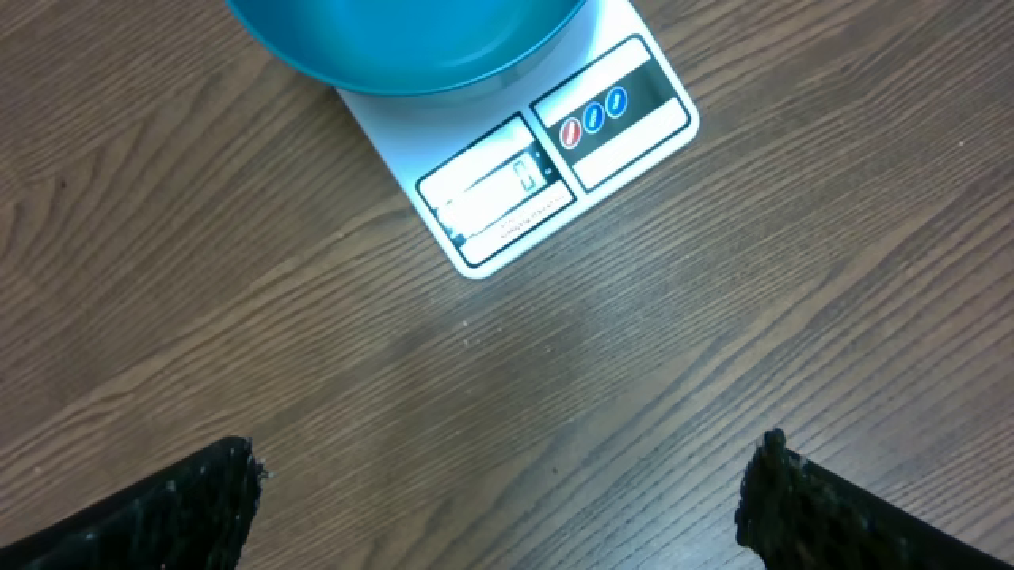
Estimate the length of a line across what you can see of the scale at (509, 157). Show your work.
Actual span ≈ 15.2 cm
Opposite edges: (404, 190), (647, 29)
Span in pixels = √((647 - 404)² + (190 - 29)²) = 291 px
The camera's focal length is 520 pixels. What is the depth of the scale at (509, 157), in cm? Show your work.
Distance = focal length · actual span / span in pixels = 520 · 15.2 / 291 = 27.2 cm
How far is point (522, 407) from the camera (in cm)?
29.0
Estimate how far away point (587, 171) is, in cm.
27.1
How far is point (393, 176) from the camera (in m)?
0.29
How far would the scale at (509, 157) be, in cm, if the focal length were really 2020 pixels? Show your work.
Distance = focal length · actual span / span in pixels = 2020 · 15.2 / 291 = 105.5 cm
